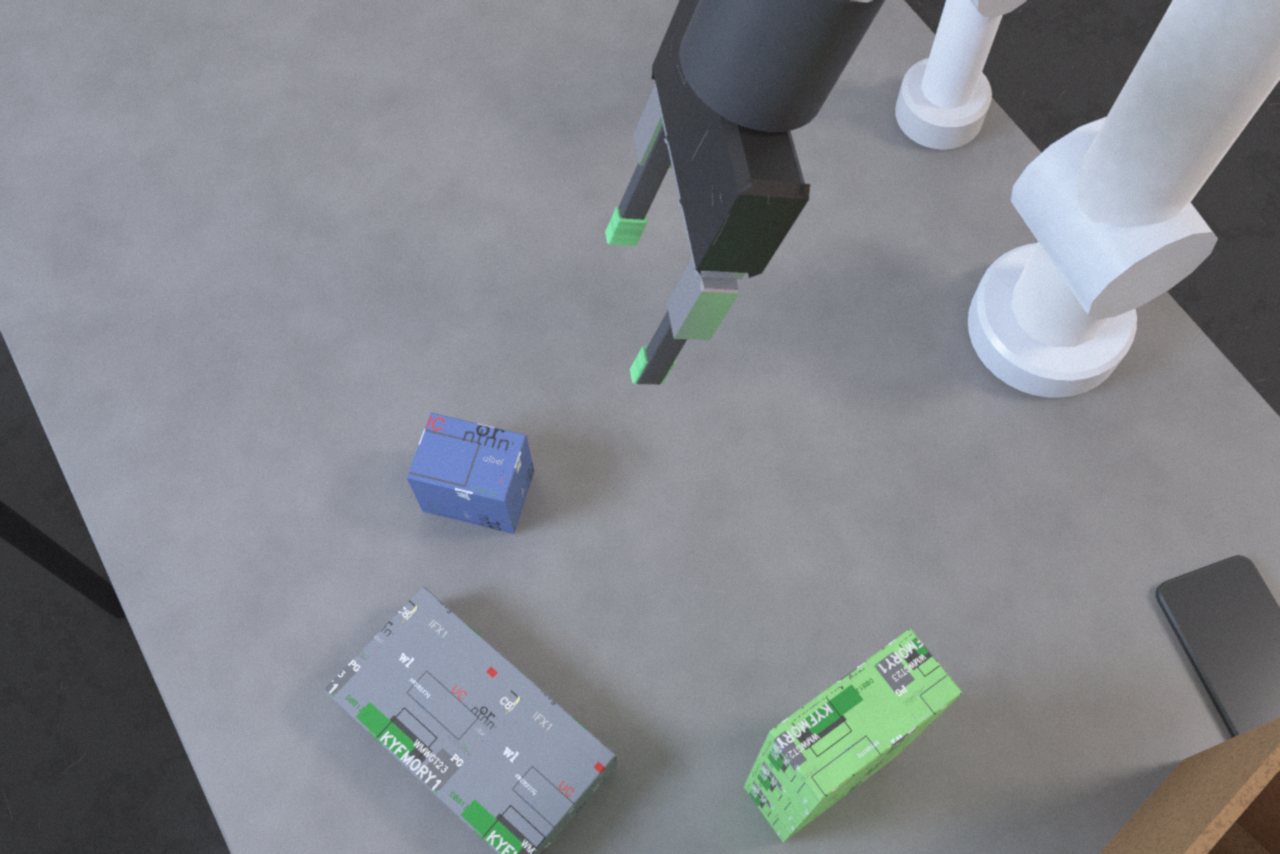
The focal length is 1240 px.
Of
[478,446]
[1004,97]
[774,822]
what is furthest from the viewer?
[1004,97]

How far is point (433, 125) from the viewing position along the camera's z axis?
38.49 inches

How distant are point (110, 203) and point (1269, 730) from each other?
858 mm

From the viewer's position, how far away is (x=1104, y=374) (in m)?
0.86

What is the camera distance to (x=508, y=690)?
754mm

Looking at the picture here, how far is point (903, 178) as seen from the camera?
0.95 meters

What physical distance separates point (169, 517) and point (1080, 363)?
0.63 meters

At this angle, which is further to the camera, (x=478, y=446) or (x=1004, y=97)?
(x=1004, y=97)

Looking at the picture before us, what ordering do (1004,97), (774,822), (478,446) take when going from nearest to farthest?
1. (774,822)
2. (478,446)
3. (1004,97)

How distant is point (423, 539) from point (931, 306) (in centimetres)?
40.1

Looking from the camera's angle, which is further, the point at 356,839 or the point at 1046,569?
the point at 1046,569

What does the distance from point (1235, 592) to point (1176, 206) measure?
0.27 meters

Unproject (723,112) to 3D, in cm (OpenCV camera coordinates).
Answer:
(3.1, -11.6, 45.9)

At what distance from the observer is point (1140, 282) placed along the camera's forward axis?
0.75m

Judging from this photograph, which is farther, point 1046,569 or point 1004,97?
point 1004,97

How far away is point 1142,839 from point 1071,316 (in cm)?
32.7

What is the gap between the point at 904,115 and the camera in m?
0.95

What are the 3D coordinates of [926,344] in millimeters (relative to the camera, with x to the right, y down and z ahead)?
(206, -59, 894)

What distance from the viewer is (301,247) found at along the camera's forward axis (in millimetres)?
932

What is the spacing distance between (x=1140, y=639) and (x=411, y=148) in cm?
63.7

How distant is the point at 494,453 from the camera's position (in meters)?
0.79

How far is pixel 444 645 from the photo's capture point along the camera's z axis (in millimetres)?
766

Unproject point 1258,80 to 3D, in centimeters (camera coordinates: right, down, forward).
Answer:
(30.3, -17.0, 60.8)
